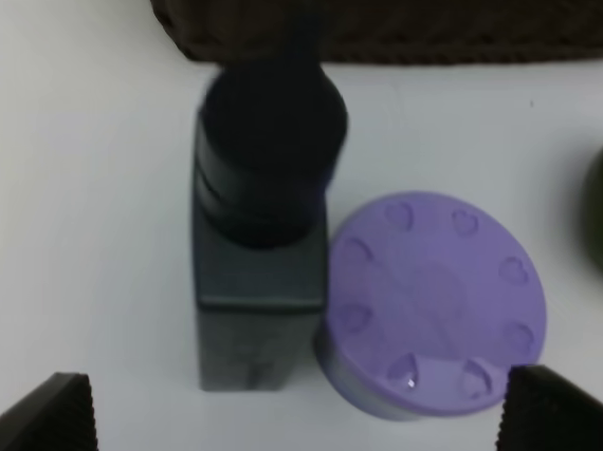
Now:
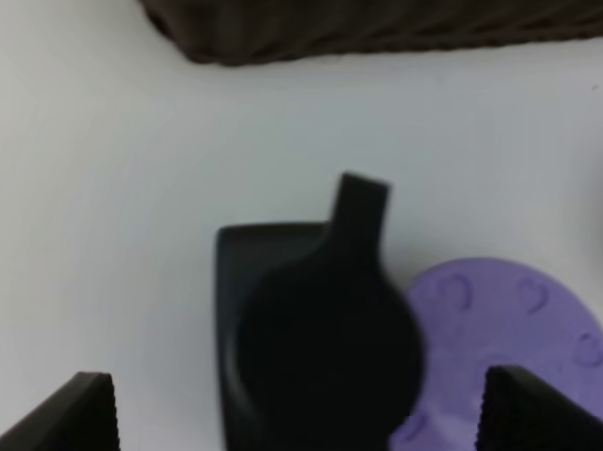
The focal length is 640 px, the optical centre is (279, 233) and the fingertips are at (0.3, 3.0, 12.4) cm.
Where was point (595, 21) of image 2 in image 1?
[530, 41]
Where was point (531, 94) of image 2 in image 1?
[478, 104]
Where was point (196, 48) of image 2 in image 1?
[192, 37]
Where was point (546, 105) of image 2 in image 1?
[491, 113]
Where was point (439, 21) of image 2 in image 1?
[396, 28]
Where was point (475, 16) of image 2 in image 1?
[426, 30]
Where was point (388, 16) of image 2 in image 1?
[350, 19]
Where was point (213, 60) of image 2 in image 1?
[204, 57]
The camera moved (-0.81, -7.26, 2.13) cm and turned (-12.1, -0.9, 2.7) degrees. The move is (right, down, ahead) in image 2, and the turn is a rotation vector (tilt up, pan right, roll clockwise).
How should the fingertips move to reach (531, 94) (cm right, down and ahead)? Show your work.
Same point in image 1: (478, 104)
Lens distortion: small
Corrected for the turn = (478, 104) rotated by (12.1, 0.9, -2.7) degrees = (494, -57)
Parallax in y = -57 - 94 = -151 px
Pixels from centre = -57 - 233 = -290 px
Depth = (focal length · move down - pixels from centre · move ahead) / parallax = (640 · (-7.26) - (-290) · 2.13) / (-151) = (-4646.4 - (-617.7)) / (-151) = -4028.7 / (-151) = 26.7 cm
Right of the camera ≈ 10.4 cm
Down from the camera ≈ -5.7 cm
From the fingertips = (right, down, depth) - fingertips = (10.4, -5.7, 26.7) - (0.3, 3.0, 12.4) = (10.1, -8.7, 14.3) cm
Between the fingers? no
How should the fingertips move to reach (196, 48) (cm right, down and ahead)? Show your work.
Same point in image 1: (192, 37)
Lens distortion: small
Corrected for the turn = (192, 37) rotated by (12.1, 0.9, -2.7) degrees = (181, -118)
Parallax in y = -118 - 48 = -166 px
Pixels from centre = -118 - 233 = -351 px
Depth = (focal length · move down - pixels from centre · move ahead) / parallax = (640 · (-7.26) - (-351) · 2.13) / (-166) = (-4646.4 - (-747.63)) / (-166) = -3898.77 / (-166) = 23.5 cm
Right of the camera = (x - centre x) · depth / focal length = (196 - 279) · 23.5 / 640 = -3.0 cm
Down from the camera = (y - centre y) · depth / focal length = (48 - 233) · 23.5 / 640 = -6.8 cm
From the fingertips = (right, down, depth) - fingertips = (-3.0, -6.8, 23.5) - (0.3, 3.0, 12.4) = (-3.3, -9.8, 11.1) cm
Between the fingers? no
